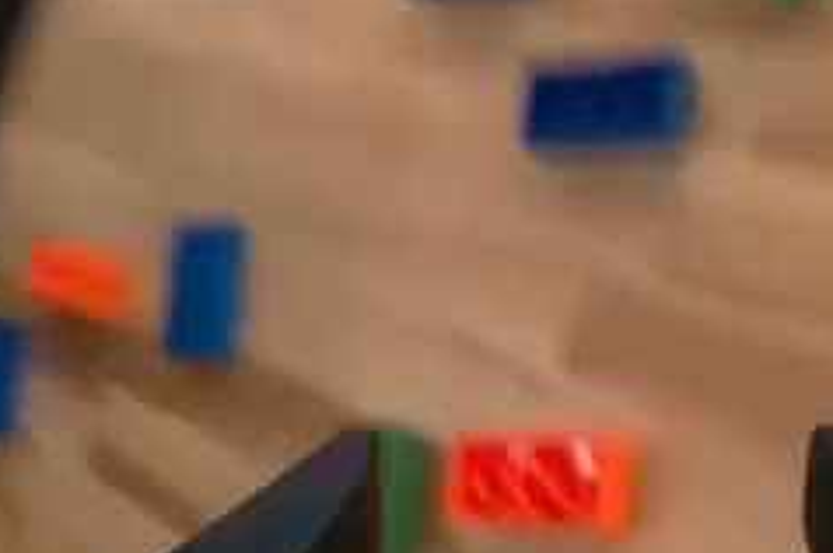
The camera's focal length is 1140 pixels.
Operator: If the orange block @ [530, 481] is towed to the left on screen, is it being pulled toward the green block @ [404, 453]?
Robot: Yes.
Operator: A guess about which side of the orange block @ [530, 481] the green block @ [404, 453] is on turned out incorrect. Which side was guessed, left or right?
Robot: Right.
